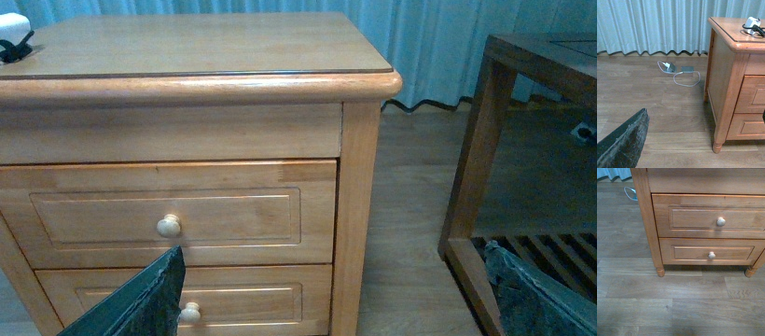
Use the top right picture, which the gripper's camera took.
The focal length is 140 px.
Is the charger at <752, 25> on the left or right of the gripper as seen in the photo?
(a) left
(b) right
b
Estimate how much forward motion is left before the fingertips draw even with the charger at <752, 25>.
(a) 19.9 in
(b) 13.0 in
b
